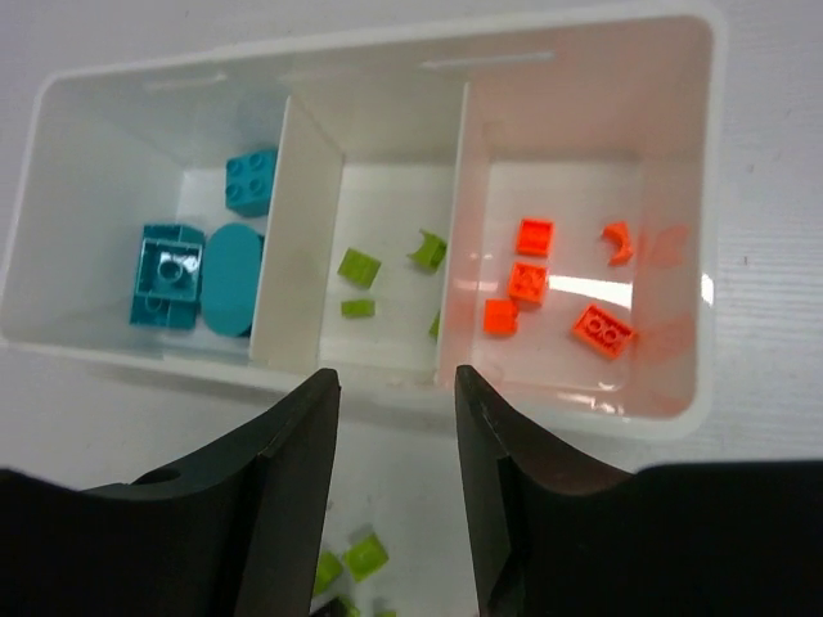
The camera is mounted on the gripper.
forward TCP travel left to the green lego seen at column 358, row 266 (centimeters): 11
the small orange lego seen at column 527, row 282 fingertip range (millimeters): 110
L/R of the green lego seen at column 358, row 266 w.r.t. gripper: left
